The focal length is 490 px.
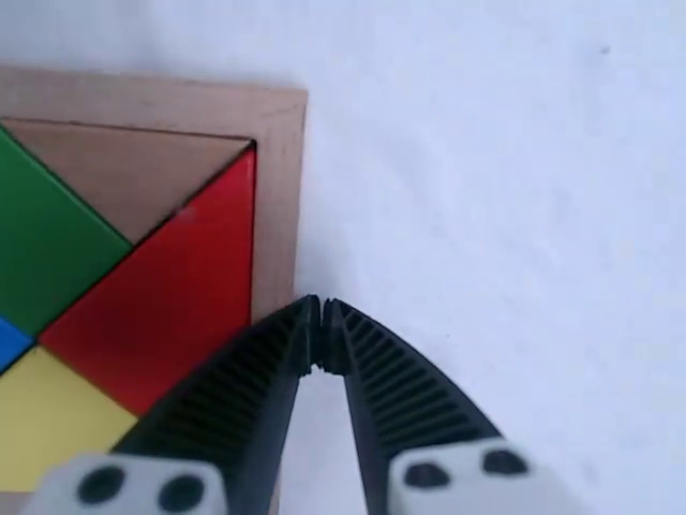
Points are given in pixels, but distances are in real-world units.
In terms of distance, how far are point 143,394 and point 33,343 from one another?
1.29 inches

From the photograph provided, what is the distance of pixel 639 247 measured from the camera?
12.9 cm

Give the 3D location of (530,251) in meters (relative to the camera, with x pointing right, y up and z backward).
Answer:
(0.052, 0.000, -0.131)

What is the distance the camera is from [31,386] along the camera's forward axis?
14.1 centimetres

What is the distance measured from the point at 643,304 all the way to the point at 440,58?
3.47 inches

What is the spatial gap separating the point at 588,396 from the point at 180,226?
128 mm

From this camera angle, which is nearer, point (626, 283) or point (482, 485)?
point (482, 485)

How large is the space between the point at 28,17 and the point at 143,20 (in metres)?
0.026

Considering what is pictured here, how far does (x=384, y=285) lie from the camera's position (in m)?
0.136

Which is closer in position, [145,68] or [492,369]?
[145,68]

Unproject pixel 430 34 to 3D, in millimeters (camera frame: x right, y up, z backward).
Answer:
(21, 49, -112)

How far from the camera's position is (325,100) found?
11.7cm

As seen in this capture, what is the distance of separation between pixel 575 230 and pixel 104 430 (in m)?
0.146

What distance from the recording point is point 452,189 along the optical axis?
4.94 inches

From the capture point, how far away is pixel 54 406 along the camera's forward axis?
144mm

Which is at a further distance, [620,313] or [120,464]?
[620,313]

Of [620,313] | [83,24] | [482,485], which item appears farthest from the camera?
[620,313]

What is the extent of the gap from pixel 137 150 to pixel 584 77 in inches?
4.20

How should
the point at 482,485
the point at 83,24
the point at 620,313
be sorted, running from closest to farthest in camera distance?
the point at 482,485 → the point at 83,24 → the point at 620,313

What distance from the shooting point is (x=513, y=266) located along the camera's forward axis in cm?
13.3

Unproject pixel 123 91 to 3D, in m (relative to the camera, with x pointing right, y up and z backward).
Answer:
(-0.048, 0.036, -0.111)

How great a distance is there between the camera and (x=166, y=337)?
13.5 centimetres

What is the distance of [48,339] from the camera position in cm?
13.5
